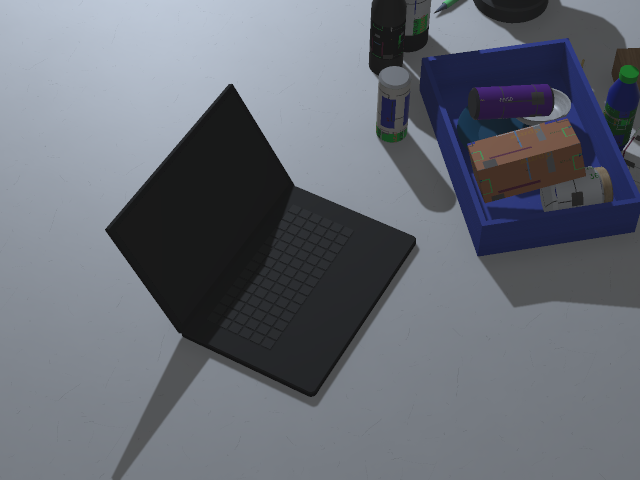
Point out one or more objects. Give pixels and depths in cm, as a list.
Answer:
- can (393, 104): 230.7 cm

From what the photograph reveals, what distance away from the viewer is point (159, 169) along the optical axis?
2087 mm

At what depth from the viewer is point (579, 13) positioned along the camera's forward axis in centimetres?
259.2

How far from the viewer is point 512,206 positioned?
2291 mm

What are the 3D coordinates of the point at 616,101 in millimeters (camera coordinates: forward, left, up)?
(2287, -479, 224)

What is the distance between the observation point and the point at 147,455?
78.58 inches

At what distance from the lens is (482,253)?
2.224 metres

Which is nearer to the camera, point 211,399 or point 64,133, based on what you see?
point 211,399

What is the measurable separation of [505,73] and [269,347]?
0.702 meters

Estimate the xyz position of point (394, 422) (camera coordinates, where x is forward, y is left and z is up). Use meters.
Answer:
(2.033, -0.107, -0.262)

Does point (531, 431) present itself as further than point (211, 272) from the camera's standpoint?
No

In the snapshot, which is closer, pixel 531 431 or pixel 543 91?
pixel 531 431

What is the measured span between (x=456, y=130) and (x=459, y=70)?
0.370 ft

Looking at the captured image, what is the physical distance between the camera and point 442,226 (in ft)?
7.437

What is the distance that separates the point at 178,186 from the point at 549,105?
25.14 inches

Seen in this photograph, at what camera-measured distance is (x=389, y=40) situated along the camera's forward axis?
2417mm

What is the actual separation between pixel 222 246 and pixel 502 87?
21.11 inches

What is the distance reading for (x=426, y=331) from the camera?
2135mm
